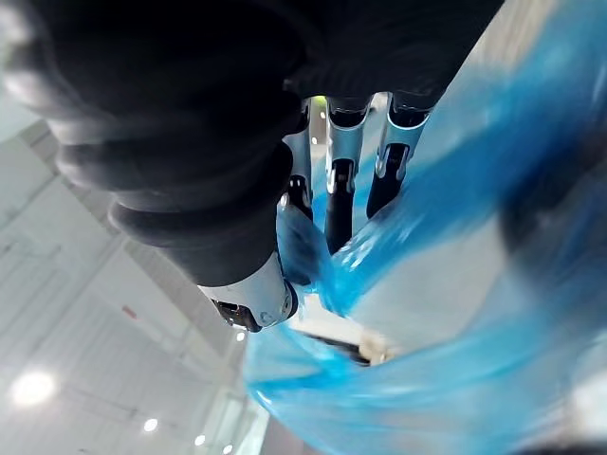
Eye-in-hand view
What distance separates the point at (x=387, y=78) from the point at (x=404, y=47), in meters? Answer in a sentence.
As the crow flies, the point at (x=387, y=78) to the point at (x=404, y=47) is 0.008m.

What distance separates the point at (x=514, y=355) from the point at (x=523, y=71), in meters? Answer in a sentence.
As the crow flies, the point at (x=514, y=355) to the point at (x=523, y=71) is 0.169m.

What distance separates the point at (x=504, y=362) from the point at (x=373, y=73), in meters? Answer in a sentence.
As the crow flies, the point at (x=504, y=362) to the point at (x=373, y=73) is 0.209m.

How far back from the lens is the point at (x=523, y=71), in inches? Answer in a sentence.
Along the camera's viewing axis, the point at (x=523, y=71) is 6.2in out.

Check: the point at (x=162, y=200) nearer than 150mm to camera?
yes

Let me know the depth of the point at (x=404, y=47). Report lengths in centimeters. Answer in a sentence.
The point at (x=404, y=47) sits 5.5cm from the camera.

